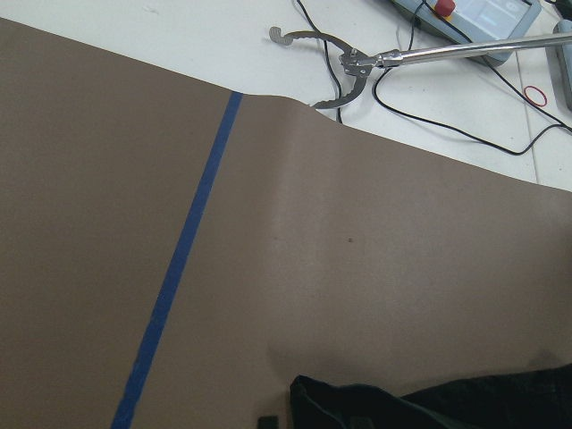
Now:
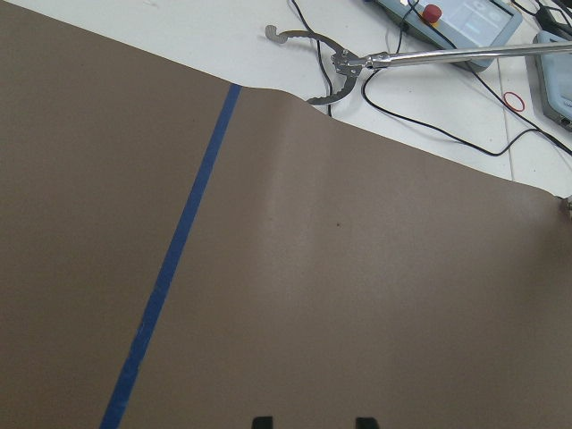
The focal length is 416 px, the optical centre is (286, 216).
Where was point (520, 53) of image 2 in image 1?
[540, 44]
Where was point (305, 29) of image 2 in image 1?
[311, 29]
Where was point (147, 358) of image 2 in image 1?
[144, 398]
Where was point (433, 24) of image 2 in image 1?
[447, 18]
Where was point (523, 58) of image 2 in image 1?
[543, 49]
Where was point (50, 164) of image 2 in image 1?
[39, 186]
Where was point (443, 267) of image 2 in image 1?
[467, 283]
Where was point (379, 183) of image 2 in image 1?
[393, 193]
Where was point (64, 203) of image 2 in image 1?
[54, 228]
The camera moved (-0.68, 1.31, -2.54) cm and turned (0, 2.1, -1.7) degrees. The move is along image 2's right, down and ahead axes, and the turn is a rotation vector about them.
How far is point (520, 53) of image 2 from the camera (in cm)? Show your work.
In image 1: (540, 44)
Lens distortion: small
With the camera's turn undone = (540, 44) rotated by (0, -2.1, 1.7) degrees = (524, 55)
Disparity in x = 524 − 520 = 4 px, too small to triangulate
Depth ≈ 67.3 cm
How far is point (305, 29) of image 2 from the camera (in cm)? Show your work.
In image 1: (311, 29)
Lens distortion: small
With the camera's turn undone = (311, 29) rotated by (0, -2.1, 1.7) degrees = (301, 30)
Disparity in x = 301 − 305 = -4 px, too small to triangulate
Depth ≈ 63.1 cm
